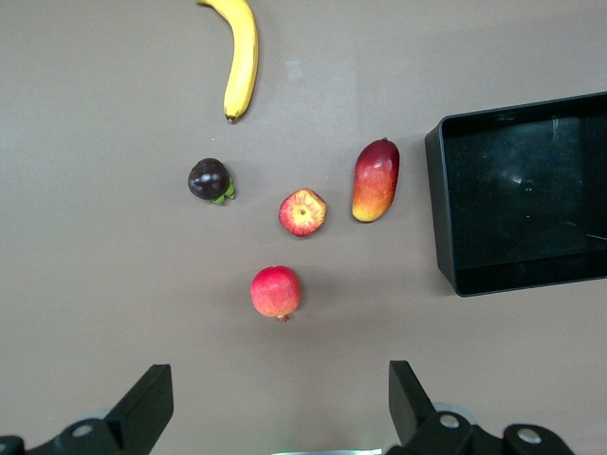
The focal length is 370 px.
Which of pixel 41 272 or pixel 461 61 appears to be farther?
pixel 41 272

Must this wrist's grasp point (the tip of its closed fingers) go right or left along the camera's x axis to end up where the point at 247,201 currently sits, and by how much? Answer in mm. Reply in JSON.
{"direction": "left", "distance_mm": 84}

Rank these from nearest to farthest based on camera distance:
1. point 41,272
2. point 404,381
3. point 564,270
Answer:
point 404,381
point 564,270
point 41,272

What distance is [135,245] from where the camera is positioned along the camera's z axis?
1.977 ft

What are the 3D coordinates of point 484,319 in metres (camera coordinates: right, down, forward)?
(0.292, 0.145, 0.600)

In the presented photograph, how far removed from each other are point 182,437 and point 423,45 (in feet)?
2.503

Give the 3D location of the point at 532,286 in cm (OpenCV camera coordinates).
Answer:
(30.0, 7.3, 48.4)

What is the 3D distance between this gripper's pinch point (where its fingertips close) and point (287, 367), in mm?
490

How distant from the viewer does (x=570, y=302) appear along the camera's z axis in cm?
59.1

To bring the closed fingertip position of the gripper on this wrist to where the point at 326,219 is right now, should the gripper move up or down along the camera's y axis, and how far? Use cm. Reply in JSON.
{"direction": "up", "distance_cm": 8.2}

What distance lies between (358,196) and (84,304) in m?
0.492

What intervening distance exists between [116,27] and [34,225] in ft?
1.126

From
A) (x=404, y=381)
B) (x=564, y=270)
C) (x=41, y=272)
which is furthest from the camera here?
(x=41, y=272)

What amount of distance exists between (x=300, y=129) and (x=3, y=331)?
61.5 centimetres

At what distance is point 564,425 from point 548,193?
1.301 ft

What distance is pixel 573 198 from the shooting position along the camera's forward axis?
565 mm

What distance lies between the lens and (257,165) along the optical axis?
0.578 m

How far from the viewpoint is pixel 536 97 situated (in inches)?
21.62

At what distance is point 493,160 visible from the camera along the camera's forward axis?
1.839 ft

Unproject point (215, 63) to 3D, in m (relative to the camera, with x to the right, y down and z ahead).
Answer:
(-0.138, -0.256, 0.558)

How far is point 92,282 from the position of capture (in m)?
0.614

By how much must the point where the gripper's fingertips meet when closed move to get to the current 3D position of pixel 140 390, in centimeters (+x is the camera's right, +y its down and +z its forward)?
(-4.7, -0.7, -3.7)

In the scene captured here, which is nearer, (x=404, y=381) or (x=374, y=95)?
(x=404, y=381)

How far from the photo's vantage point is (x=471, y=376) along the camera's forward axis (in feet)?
2.015

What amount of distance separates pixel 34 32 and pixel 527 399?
0.987 m

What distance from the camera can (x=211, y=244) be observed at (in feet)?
1.962
